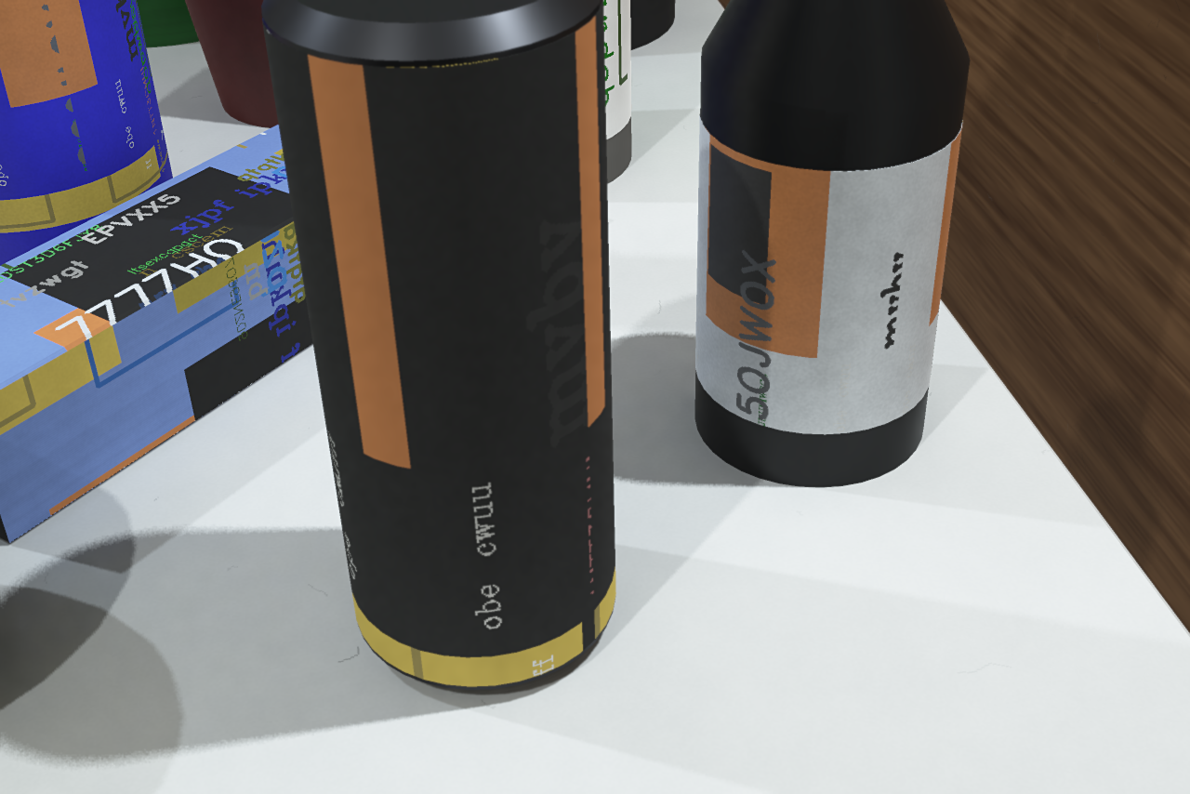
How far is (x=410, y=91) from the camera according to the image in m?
0.215

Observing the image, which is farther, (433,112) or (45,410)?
(45,410)

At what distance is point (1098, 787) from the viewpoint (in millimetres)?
267

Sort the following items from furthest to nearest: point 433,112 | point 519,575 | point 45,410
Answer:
point 45,410 > point 519,575 > point 433,112

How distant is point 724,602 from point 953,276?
598 mm

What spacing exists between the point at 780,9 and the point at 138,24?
0.190 meters

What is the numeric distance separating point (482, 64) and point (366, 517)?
0.092 metres

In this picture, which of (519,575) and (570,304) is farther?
(519,575)

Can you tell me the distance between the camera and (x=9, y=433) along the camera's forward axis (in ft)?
1.046

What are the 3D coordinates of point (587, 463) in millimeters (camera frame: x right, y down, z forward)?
(-1, 12, 268)

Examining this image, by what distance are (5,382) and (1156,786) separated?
240 millimetres

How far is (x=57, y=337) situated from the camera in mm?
328

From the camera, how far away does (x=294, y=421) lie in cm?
36.4

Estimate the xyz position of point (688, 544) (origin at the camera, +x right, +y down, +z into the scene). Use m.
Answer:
(0.020, 0.032, 0.323)

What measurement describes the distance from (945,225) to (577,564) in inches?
4.29

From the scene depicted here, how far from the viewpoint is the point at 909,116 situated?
0.289 metres

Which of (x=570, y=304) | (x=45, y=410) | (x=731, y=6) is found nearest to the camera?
(x=570, y=304)

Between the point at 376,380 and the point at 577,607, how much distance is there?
0.065m

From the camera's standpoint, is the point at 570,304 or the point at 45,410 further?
the point at 45,410

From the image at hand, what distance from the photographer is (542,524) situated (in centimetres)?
26.6

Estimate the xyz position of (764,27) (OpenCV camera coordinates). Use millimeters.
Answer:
(33, -72, 290)

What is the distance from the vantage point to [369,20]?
214 mm

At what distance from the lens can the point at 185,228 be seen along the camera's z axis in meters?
0.368
